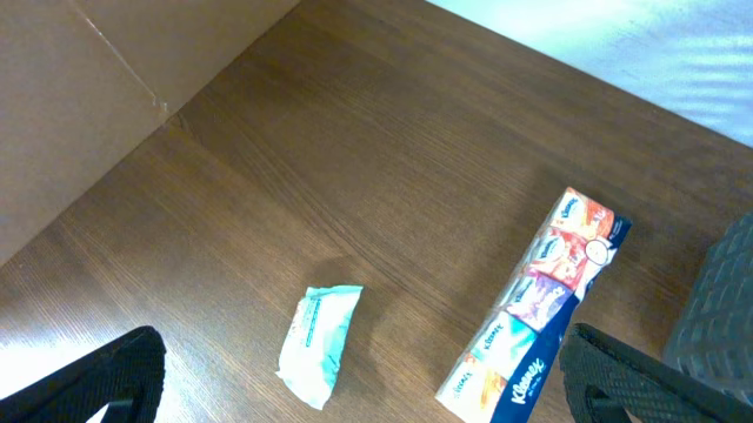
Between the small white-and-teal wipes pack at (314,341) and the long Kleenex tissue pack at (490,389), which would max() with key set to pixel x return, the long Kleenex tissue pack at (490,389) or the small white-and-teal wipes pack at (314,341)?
the long Kleenex tissue pack
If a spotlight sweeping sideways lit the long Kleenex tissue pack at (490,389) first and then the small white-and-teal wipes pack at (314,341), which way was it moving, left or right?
left
